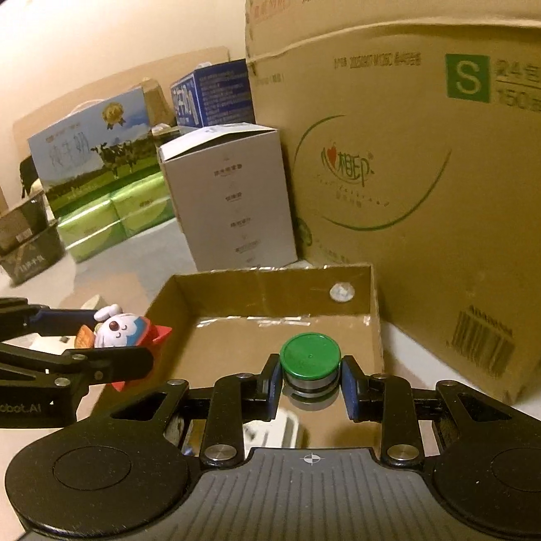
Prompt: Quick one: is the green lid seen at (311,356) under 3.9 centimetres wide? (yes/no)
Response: Yes

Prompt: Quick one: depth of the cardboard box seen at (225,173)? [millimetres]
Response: About 311 millimetres from the camera.

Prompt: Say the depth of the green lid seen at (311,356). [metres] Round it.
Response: Depth: 0.13 metres.

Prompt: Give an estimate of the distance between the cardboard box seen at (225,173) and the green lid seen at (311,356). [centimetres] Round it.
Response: Around 25 centimetres.

